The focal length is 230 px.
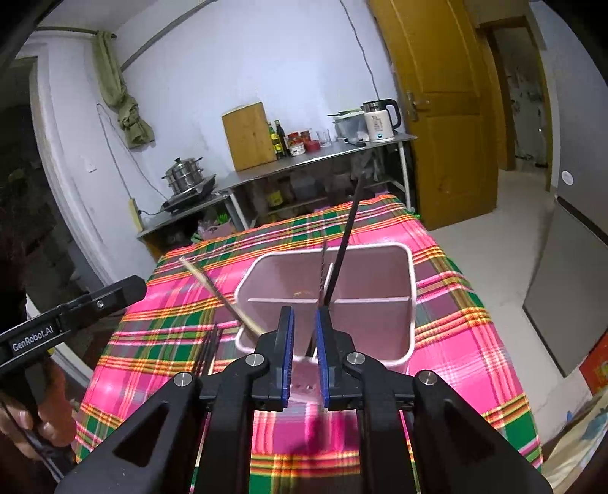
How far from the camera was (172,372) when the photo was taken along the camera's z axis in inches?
11.96

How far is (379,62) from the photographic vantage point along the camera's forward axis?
116.8cm

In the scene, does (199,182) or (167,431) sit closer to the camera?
(167,431)

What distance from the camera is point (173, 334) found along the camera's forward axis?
0.377 m

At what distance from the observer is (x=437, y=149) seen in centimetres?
119.4

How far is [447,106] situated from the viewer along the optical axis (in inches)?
40.81

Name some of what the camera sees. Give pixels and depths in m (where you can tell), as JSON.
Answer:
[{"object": "wooden chopstick", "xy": [216, 290]}, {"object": "pale pink utensil holder", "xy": [376, 319], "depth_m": 0.176}, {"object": "thin black chopstick", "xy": [343, 243]}]

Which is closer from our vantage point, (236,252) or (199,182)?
(236,252)

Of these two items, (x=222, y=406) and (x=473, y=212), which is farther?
(x=473, y=212)

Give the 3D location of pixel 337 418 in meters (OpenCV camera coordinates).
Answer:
(0.037, 0.170, 0.199)

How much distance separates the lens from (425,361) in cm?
21.5

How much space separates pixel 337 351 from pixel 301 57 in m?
1.745

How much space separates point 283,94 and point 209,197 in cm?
85.6

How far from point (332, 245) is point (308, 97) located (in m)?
1.350

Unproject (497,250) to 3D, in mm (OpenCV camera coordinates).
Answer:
(1282, -33, 1141)

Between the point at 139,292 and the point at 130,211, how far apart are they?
1.521 meters

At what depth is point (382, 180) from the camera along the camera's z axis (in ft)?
4.905

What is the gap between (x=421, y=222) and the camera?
1474 mm
